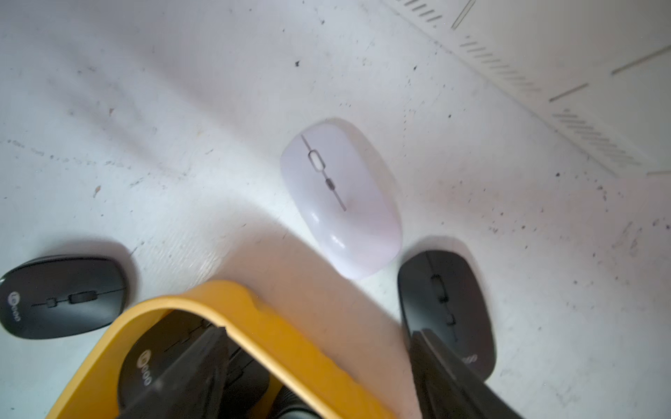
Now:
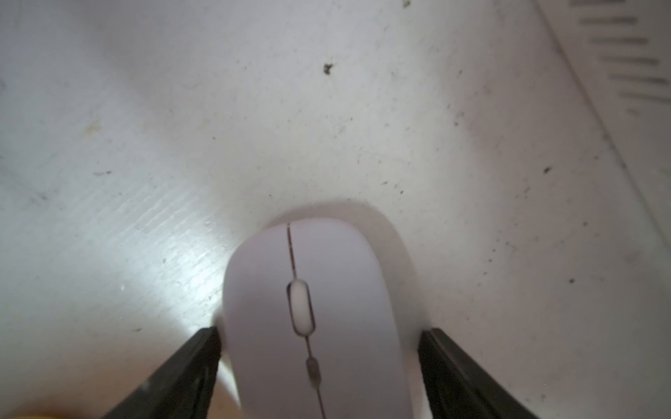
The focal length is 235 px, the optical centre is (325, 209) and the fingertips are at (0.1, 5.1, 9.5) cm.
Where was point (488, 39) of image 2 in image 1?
[364, 22]
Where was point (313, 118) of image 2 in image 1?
[297, 88]
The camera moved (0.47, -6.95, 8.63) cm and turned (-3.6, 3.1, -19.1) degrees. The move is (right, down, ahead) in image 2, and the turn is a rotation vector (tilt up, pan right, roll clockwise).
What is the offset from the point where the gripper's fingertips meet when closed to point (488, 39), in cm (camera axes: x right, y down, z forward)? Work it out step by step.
Match in image 1: (364, 22)
Lens distortion: small, but non-square pixels can throw off triangulation
Depth ≈ 8.4 cm
Right of the camera ≈ 5.8 cm
Down from the camera ≈ -5.6 cm
Offset = (right, down, depth) − fingertips = (5.8, -5.6, 8.4) − (0.1, 5.1, 9.5) = (5.7, -10.7, -1.1) cm
Between the fingers? no
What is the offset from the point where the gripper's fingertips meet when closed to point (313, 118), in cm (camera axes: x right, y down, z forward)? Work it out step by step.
Match in image 1: (297, 88)
Lens distortion: small, but non-square pixels can throw off triangulation
Depth ≈ 8.7 cm
Right of the camera ≈ -0.5 cm
Down from the camera ≈ -3.1 cm
Offset = (right, down, depth) − fingertips = (-0.5, -3.1, 8.7) − (0.1, 5.1, 9.5) = (-0.6, -8.2, -0.8) cm
Between the fingers? no
